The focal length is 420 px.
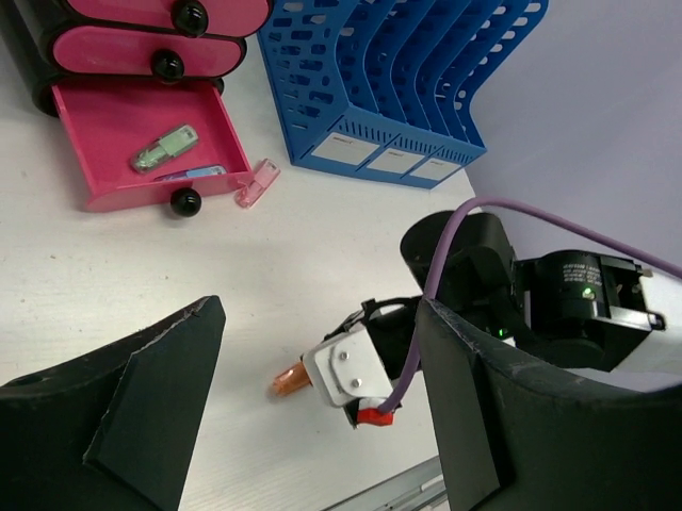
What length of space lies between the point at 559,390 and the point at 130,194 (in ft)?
1.286

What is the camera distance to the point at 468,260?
0.279 meters

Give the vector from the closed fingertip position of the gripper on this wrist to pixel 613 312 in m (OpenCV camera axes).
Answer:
(0.190, 0.018, 0.123)

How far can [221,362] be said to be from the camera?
1.320 ft

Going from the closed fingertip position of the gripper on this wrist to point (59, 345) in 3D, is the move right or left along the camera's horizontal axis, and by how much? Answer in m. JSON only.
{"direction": "left", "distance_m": 0.212}

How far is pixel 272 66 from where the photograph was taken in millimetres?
618

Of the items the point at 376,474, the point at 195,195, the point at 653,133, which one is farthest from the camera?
the point at 653,133

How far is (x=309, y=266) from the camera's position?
1.707 ft

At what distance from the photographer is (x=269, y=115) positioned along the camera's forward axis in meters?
0.589

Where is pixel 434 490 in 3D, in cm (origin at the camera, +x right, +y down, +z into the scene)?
(12.2, 27.7, 49.8)

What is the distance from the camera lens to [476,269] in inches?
11.14

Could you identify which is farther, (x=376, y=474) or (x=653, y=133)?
(x=653, y=133)

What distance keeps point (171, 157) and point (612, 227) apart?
75.0cm

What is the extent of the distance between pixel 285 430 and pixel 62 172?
0.323m

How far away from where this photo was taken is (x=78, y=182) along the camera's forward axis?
388mm

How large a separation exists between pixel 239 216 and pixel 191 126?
11.8 centimetres

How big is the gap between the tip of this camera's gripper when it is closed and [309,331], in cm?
33.7

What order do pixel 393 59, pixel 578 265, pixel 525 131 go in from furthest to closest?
pixel 525 131
pixel 393 59
pixel 578 265

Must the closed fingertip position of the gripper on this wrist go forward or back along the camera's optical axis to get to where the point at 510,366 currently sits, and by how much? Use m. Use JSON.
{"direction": "back", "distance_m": 0.066}

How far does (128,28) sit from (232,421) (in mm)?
352

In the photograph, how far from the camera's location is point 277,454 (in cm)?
39.8

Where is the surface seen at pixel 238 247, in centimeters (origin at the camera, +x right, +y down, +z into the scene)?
(-10.6, -1.4, 46.7)

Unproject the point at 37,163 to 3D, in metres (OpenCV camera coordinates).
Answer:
(-0.266, -0.087, 0.373)

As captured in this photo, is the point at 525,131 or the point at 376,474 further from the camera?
the point at 525,131

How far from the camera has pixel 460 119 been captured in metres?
0.714

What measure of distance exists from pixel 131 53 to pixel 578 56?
2.638 feet

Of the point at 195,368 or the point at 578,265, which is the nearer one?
the point at 195,368
